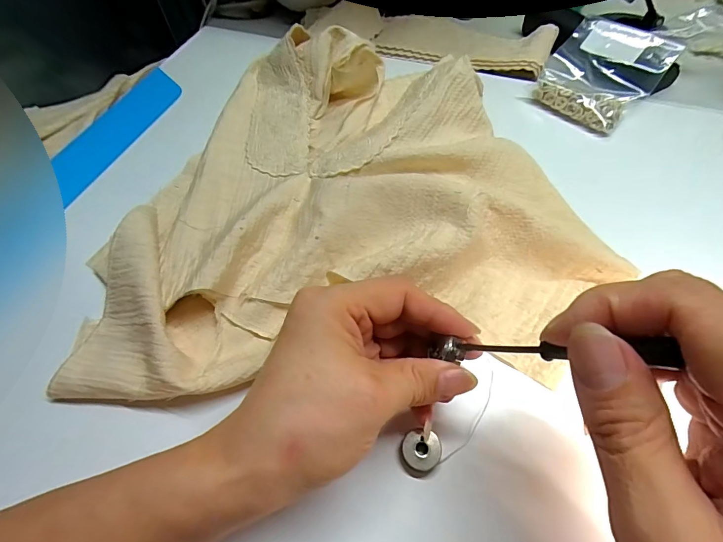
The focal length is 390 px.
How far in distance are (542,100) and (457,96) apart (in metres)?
0.093

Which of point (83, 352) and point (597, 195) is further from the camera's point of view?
point (597, 195)

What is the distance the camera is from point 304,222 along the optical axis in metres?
0.267

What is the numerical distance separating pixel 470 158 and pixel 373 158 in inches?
2.86

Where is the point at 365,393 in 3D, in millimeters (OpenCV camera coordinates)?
(2, 49, 156)

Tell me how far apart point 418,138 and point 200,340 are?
21.2 centimetres

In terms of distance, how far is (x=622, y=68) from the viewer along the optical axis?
34.4 centimetres

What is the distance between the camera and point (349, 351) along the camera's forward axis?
0.170 metres

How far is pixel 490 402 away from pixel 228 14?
53.5 cm

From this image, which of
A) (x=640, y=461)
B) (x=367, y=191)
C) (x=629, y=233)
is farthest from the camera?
(x=629, y=233)

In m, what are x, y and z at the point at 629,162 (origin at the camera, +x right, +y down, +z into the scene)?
(0.217, -0.088, 0.311)

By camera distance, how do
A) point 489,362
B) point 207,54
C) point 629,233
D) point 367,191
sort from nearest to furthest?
point 489,362 → point 367,191 → point 629,233 → point 207,54

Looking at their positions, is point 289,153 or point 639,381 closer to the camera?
point 639,381

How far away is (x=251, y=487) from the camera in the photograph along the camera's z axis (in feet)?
0.480

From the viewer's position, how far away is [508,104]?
35.7 centimetres

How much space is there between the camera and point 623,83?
34.1 cm

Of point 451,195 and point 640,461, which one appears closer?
point 640,461

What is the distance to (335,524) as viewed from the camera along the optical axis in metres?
0.192

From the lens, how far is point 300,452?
14.6cm

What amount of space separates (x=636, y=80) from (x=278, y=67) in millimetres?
323

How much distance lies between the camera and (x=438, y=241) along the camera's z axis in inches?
9.49

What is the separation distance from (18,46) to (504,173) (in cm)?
78.0

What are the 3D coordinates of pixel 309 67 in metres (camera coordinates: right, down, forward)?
(-0.048, -0.191, 0.361)
